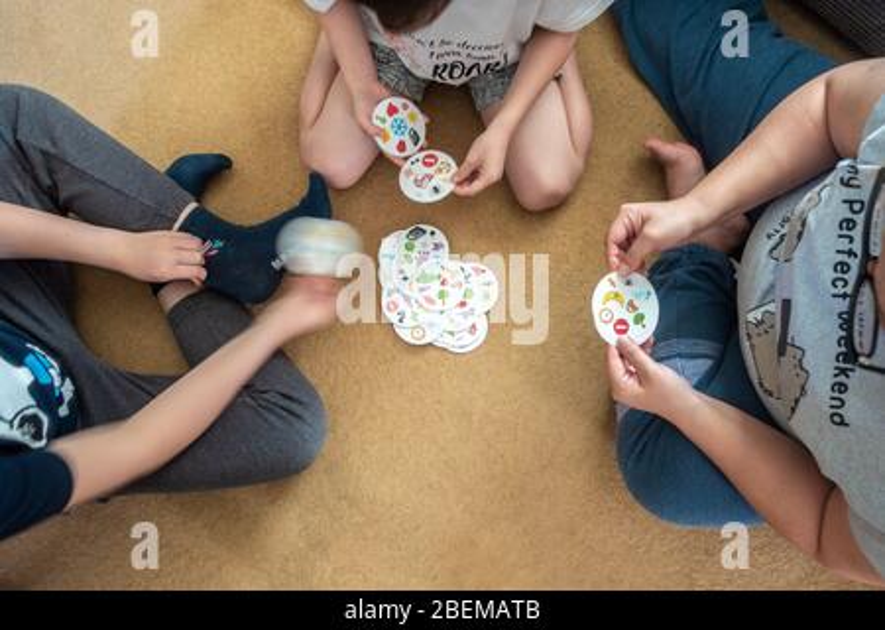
> check: width of the pile of playing cards at pixel (433, 292) < 0.28ft? (yes/no)
No.
> please estimate depth for the pile of playing cards at pixel (433, 292)
In feet, please. No need to be exact.
5
